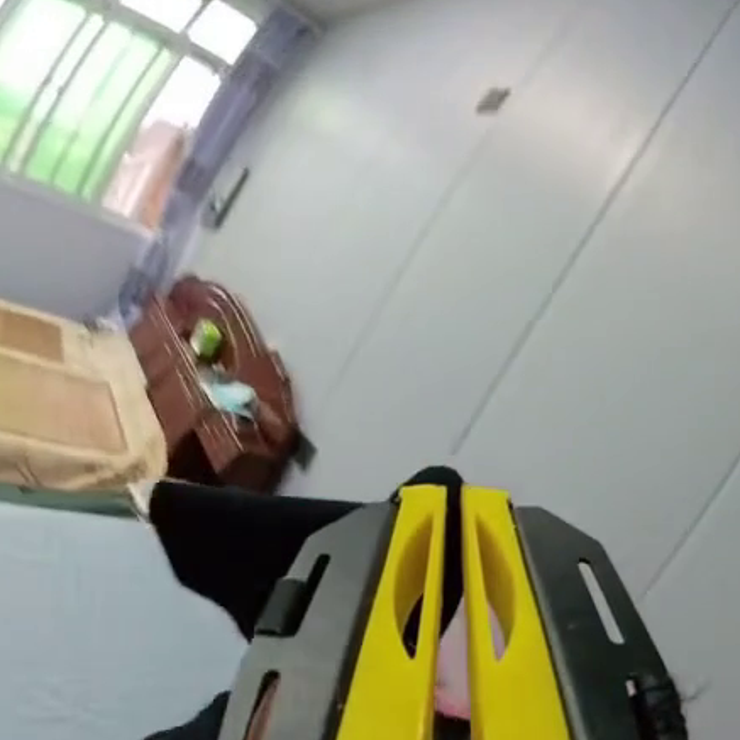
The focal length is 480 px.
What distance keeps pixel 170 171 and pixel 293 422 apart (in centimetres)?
314.0

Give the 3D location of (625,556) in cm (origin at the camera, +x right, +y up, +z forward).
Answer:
(58.0, -40.4, 92.1)

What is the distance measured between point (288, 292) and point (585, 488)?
1757mm

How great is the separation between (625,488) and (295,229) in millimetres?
2141

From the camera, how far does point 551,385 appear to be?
1227mm

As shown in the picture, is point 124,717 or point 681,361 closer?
point 124,717

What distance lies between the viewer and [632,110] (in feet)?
4.414

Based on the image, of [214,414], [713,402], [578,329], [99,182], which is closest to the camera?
[713,402]

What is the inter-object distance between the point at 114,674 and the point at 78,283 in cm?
371.8

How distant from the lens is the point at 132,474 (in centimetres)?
181.7

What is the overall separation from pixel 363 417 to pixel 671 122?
1417 mm

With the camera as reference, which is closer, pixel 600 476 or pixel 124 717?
pixel 124 717

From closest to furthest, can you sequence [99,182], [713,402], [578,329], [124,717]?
[124,717]
[713,402]
[578,329]
[99,182]

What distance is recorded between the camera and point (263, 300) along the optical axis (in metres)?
2.562

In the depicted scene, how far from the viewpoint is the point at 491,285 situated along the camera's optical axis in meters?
1.502

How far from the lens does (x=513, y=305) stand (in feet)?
4.638

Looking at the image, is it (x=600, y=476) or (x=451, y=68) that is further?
(x=451, y=68)

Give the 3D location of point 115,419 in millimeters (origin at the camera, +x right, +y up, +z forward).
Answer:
(-1255, -180, 2222)

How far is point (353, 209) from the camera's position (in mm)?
2244

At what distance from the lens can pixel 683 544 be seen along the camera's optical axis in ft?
2.761

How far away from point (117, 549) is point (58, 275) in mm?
3370

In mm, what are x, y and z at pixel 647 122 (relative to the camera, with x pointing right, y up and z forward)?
(818, 841, 1288)

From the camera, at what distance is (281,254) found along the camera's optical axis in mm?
2598
